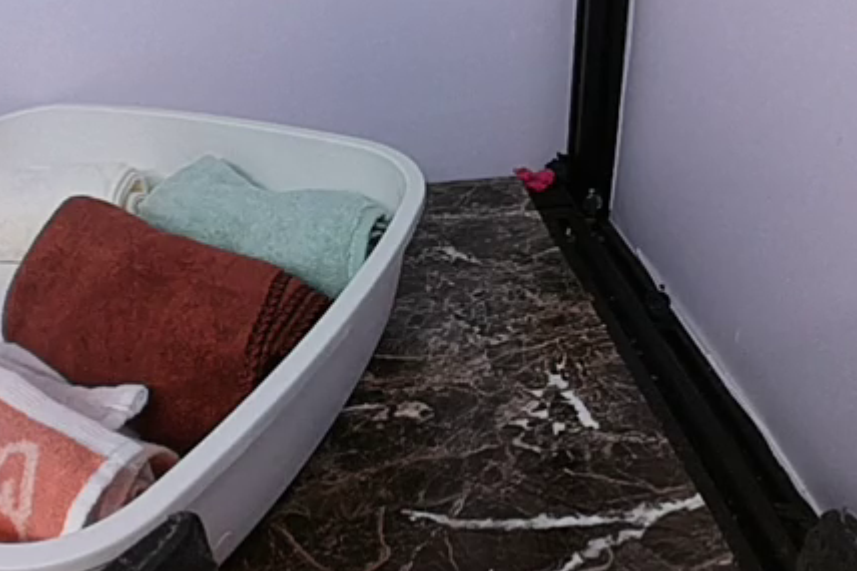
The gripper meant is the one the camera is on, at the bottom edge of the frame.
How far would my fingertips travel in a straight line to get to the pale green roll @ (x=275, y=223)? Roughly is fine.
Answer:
The fingertips are 24 cm from the pale green roll @ (x=275, y=223).
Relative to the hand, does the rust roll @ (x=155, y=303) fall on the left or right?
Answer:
Confirmed: left.
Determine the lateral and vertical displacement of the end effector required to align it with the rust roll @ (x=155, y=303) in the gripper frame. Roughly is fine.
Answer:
The in-plane displacement from the gripper axis to the rust roll @ (x=155, y=303) amounts to 14 cm left and 5 cm down.
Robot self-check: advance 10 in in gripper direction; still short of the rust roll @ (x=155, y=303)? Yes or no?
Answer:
No
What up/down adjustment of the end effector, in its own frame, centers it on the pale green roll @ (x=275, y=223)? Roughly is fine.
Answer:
The up/down move of the end effector in its own frame that lines it up with the pale green roll @ (x=275, y=223) is 5 cm down.
